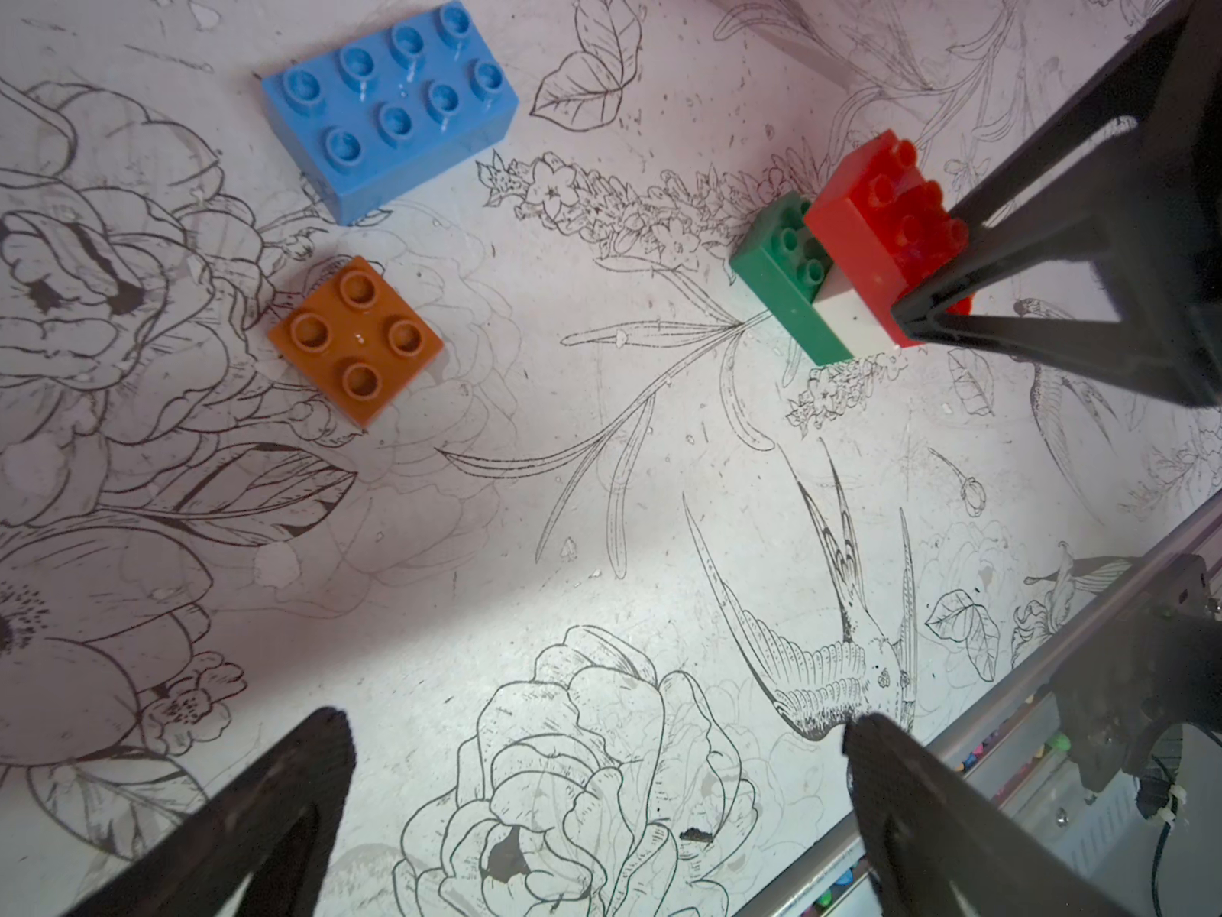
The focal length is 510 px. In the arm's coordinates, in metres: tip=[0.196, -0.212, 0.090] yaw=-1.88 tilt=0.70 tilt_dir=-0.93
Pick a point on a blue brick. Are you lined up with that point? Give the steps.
Blue brick: at (389, 104)
Going straight down, the gripper lands at: (494, 633)
Gap right in the picture: about -0.037 m
Gap up in the picture: about 0.142 m
Picture right, in the arm's axes = (cos(yaw), sin(yaw)) = (cos(-1.88), sin(-1.88)) = (-0.304, -0.953)
Picture up, in the arm's axes = (-sin(yaw), cos(yaw)) = (0.953, -0.304)
Move = gap right * picture right + gap up * picture up = -0.037 * (-0.304, -0.953) + 0.142 * (0.953, -0.304) = (0.147, -0.008) m
Goal = tip + move = (0.196, -0.212) + (0.147, -0.008) = (0.343, -0.220) m
Distance to move = sqrt(0.147^2 + (-0.008)^2) = 0.147 m
Lined up (within 0.02 m)? 0.147 >= 0.02, so no
